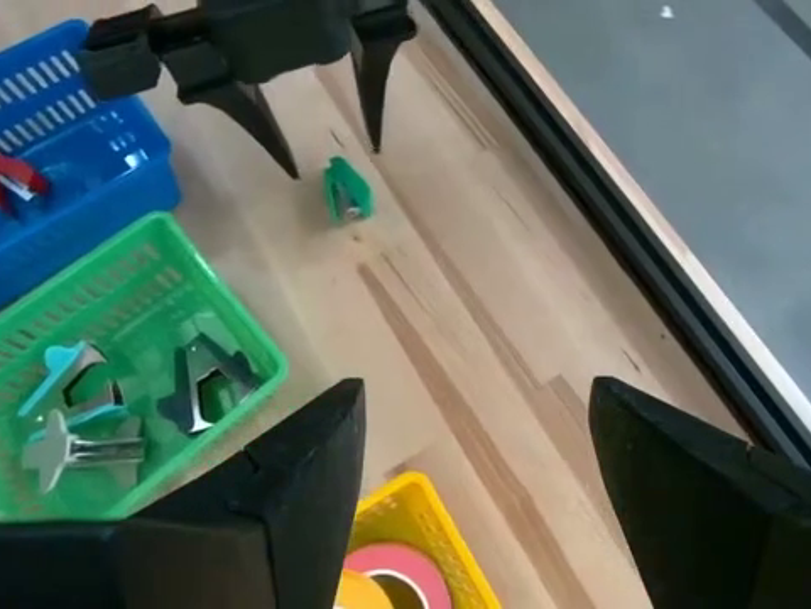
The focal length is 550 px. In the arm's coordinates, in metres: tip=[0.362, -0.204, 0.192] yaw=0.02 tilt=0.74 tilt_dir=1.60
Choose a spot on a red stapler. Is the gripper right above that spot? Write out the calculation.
Red stapler: at (7, 180)
Where the gripper would land: (457, 477)
Offset right in the image ≈ -0.267 m
Offset up in the image ≈ 0.164 m
Image right, in the arm's axes = (cos(yaw), sin(yaw)) = (cos(0.02), sin(0.02)) = (1.000, 0.020)
Image up, in the arm's axes = (-sin(yaw), cos(yaw)) = (-0.020, 1.000)
Move = offset right · image right + offset up · image up = -0.267 · (1.000, 0.020) + 0.164 · (-0.020, 1.000) = (-0.270, 0.159) m
Goal = tip + move = (0.362, -0.204) + (-0.270, 0.159) = (0.092, -0.045) m
Distance to move = √((-0.270)² + 0.159²) = 0.313 m
Lined up (within 0.02 m)? 0.313 ≥ 0.02, so no
